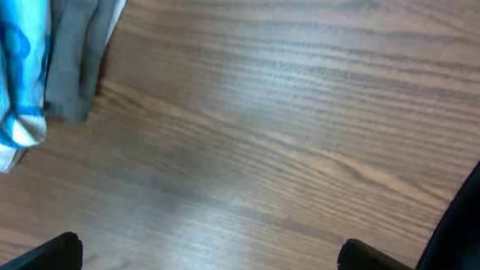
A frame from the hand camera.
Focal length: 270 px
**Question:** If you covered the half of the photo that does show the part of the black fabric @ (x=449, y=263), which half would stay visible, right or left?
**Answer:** left

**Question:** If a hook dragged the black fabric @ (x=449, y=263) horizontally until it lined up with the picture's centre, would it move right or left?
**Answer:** left

